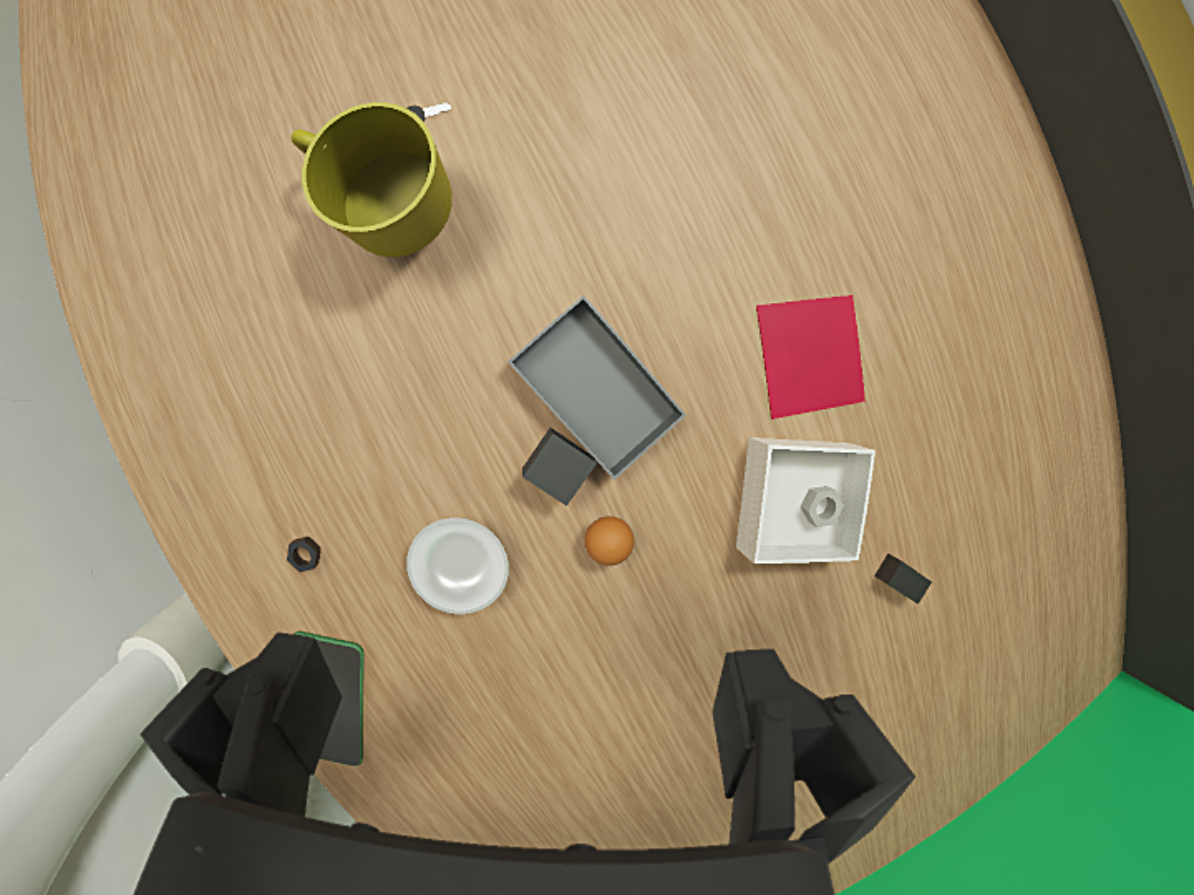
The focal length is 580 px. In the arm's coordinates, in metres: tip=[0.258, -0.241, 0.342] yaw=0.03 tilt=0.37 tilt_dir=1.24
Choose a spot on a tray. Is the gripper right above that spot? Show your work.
Tray: pixel (597, 387)
Where the gripper would land: (516, 451)
Error right in the image ≈ 0.065 m
Error up in the image ≈ 0.051 m
Image right, in the arm's axes = (cos(yaw), sin(yaw)) = (cos(0.03), sin(0.03)) = (1.000, 0.030)
Image up, in the arm's axes = (-sin(yaw), cos(yaw)) = (-0.030, 1.000)
Move = error right · image right + error up · image up = 0.065 · (1.000, 0.030) + 0.051 · (-0.030, 1.000) = (0.063, 0.053) m
Target = tip + move = (0.258, -0.241) + (0.063, 0.053) = (0.321, -0.188) m
Length of the move = √(0.063² + 0.053²) = 0.082 m
Lined up (within 0.02 m)? 0.082 ≥ 0.02, so no
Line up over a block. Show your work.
Block: pixel (558, 466)
Where the gripper would land: (516, 451)
Error right in the image ≈ 0.031 m
Error up in the image ≈ -0.005 m
Image right, in the arm's axes = (cos(yaw), sin(yaw)) = (cos(0.03), sin(0.03)) = (1.000, 0.030)
Image up, in the arm's axes = (-sin(yaw), cos(yaw)) = (-0.030, 1.000)
Move = error right · image right + error up · image up = 0.031 · (1.000, 0.030) + (-0.005) · (-0.030, 1.000) = (0.031, -0.004) m
Target = tip + move = (0.258, -0.241) + (0.031, -0.004) = (0.289, -0.245) m
Length of the move = √(0.031² + (-0.004)²) = 0.031 m
Lined up to begin with (within 0.02 m)? 0.031 ≥ 0.02, so no
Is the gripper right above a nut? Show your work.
Nut: pixel (297, 559)
Where the gripper would land: (516, 451)
Error right in the image ≈ -0.191 m
Error up in the image ≈ -0.088 m
Image right, in the arm's axes = (cos(yaw), sin(yaw)) = (cos(0.03), sin(0.03)) = (1.000, 0.030)
Image up, in the arm's axes = (-sin(yaw), cos(yaw)) = (-0.030, 1.000)
Move = error right · image right + error up · image up = -0.191 · (1.000, 0.030) + (-0.088) · (-0.030, 1.000) = (-0.188, -0.094) m
Target = tip + move = (0.258, -0.241) + (-0.188, -0.094) = (0.070, -0.335) m
Length of the move = √((-0.188)² + (-0.094)²) = 0.210 m
Lined up (within 0.02 m)? 0.210 ≥ 0.02, so no
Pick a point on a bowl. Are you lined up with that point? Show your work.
Bowl: pixel (458, 566)
Where the gripper would land: (516, 451)
Error right in the image ≈ -0.050 m
Error up in the image ≈ -0.095 m
Image right, in the arm's axes = (cos(yaw), sin(yaw)) = (cos(0.03), sin(0.03)) = (1.000, 0.030)
Image up, in the arm's axes = (-sin(yaw), cos(yaw)) = (-0.030, 1.000)
Move = error right · image right + error up · image up = -0.050 · (1.000, 0.030) + (-0.095) · (-0.030, 1.000) = (-0.047, -0.097) m
Target = tip + move = (0.258, -0.241) + (-0.047, -0.097) = (0.211, -0.338) m
Length of the move = √((-0.047)² + (-0.097)²) = 0.108 m
Lined up (within 0.02 m)? 0.108 ≥ 0.02, so no
